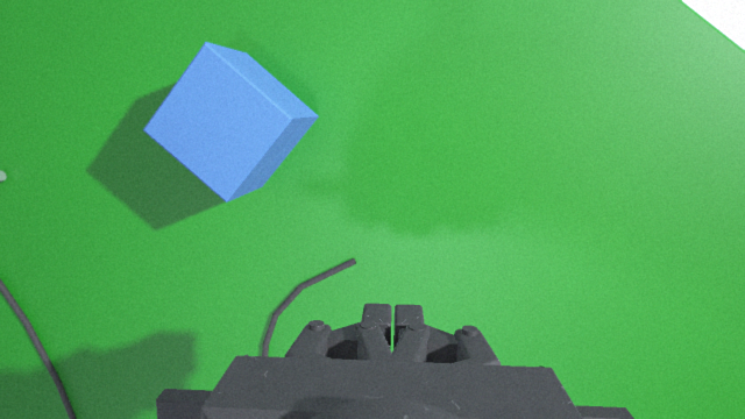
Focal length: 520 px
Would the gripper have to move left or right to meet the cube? Left for the cube.
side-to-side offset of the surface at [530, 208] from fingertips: From here, 6.8 cm to the right.
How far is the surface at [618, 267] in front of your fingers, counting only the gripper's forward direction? 9.4 cm.
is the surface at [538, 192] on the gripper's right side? yep
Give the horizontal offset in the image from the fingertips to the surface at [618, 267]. 11.3 cm to the right, more or less.
